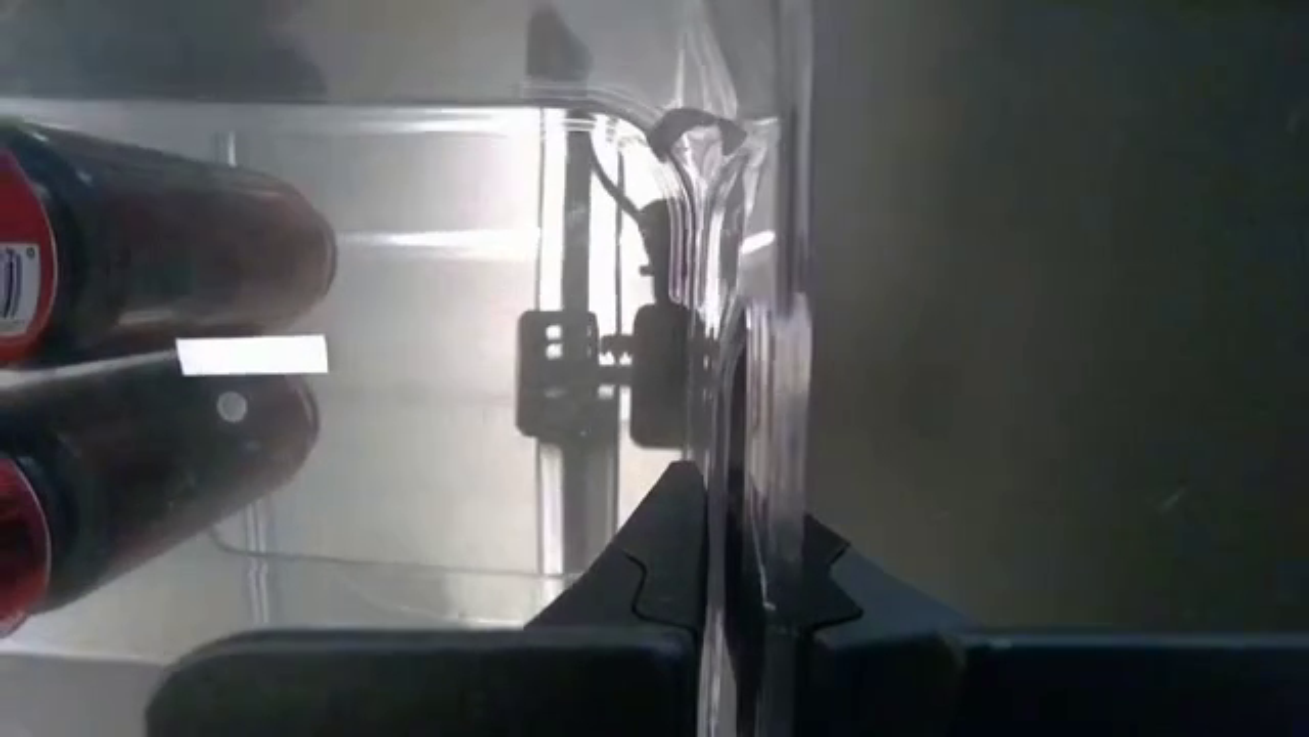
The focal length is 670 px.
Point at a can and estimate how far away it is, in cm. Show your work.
Pixel: (144, 449)
Endpoints: (87, 375), (172, 545)
Size in pixels = √((172 - 87)² + (545 - 375)²) = 190 px
Actual size ≈ 3.8 cm
Distance = focal length · actual size / size in pixels = 670 · 3.8 / 190 = 13.4 cm
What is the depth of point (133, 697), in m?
0.180
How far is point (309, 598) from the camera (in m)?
0.172
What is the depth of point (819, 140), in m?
0.149
